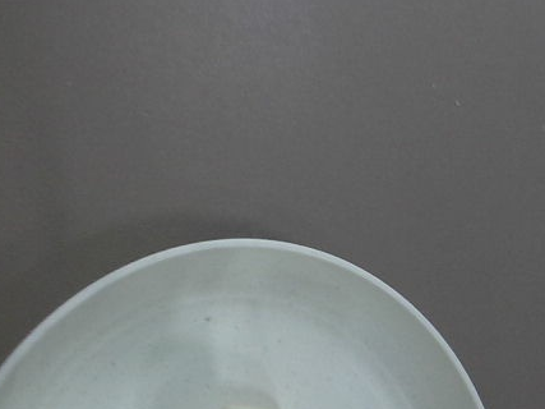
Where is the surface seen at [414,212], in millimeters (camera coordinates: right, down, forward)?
(63, 4, 269)

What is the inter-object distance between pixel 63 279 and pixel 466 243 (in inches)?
6.96

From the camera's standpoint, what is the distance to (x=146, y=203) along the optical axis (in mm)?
227

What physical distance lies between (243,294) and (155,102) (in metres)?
0.08

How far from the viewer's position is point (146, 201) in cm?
22.7

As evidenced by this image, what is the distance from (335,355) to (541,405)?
112 mm

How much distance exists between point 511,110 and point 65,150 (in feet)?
0.70

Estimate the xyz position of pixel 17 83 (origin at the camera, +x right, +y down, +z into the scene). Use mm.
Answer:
(-96, -45, 219)

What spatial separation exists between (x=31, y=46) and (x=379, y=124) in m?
0.15

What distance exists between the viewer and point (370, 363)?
23.1 centimetres

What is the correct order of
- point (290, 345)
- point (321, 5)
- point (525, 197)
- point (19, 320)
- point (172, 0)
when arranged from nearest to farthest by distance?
point (19, 320), point (290, 345), point (172, 0), point (321, 5), point (525, 197)

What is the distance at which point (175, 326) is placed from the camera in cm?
21.1

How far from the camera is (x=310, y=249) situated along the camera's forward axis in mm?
217

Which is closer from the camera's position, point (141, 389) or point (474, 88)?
point (141, 389)

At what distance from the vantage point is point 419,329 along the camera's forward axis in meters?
0.23

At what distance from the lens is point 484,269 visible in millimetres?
277

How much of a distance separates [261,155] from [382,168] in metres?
0.06

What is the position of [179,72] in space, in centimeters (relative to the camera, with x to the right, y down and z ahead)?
(-3.8, -5.4, 24.2)

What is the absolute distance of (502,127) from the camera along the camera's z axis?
29.6cm

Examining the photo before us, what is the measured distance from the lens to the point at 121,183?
22.5 centimetres

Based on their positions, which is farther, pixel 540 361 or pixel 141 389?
pixel 540 361

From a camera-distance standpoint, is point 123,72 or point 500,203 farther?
point 500,203

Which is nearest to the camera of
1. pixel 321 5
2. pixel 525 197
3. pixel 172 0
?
pixel 172 0
